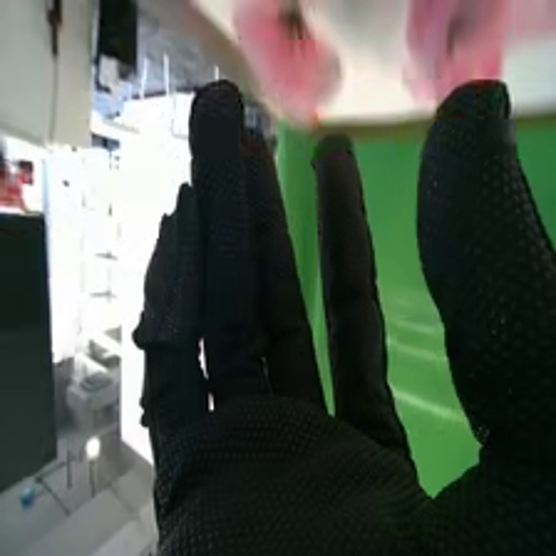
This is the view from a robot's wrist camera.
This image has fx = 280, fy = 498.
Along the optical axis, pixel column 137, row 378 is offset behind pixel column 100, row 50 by 1.2 metres.
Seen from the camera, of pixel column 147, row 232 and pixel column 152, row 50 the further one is pixel column 147, row 232.
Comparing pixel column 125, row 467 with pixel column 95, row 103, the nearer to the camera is pixel column 95, row 103.
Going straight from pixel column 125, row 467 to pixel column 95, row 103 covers 2.1 metres.
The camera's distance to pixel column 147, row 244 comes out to 2.6 metres.
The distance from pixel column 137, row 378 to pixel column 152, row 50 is 1.8 metres.
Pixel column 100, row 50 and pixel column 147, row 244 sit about 1.1 metres from each other.
